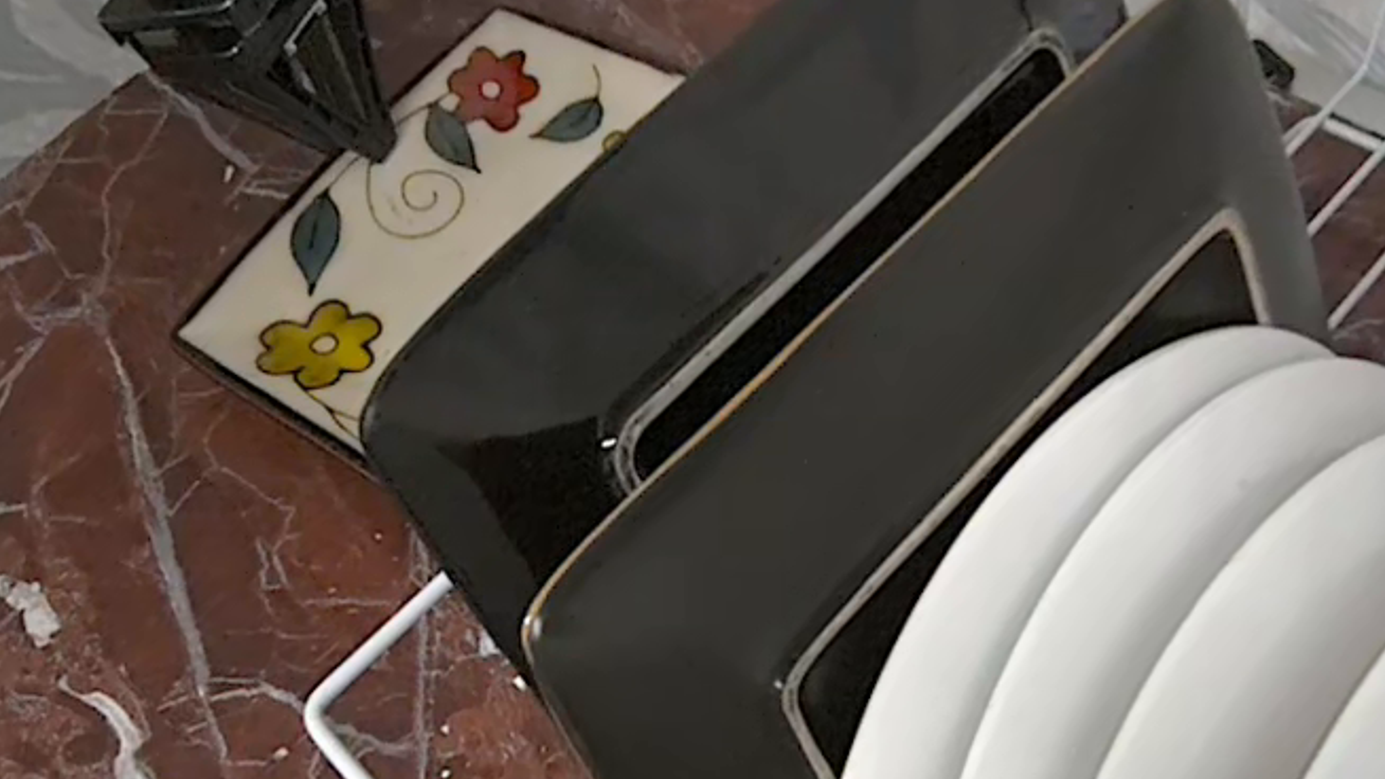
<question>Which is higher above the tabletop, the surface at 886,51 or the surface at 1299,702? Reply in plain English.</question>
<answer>It's the surface at 886,51.</answer>
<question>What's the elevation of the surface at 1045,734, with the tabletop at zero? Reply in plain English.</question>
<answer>Its height is 17.6 cm.</answer>
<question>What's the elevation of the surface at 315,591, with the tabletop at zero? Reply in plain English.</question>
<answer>Its height is 0.0 cm.</answer>
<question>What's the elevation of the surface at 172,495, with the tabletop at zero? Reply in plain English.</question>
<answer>It's 0.0 cm up.</answer>
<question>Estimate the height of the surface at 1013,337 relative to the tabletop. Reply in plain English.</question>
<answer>It's 20.0 cm up.</answer>
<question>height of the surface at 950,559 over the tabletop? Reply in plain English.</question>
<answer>It's 18.6 cm up.</answer>
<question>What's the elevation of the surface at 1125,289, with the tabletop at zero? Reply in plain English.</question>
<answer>It's 19.3 cm up.</answer>
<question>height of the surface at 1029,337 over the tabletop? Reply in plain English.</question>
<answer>It's 19.9 cm up.</answer>
